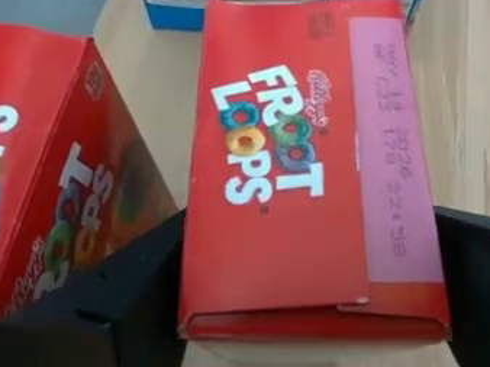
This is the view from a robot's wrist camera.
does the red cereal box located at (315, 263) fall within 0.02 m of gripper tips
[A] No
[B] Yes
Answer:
[A] No
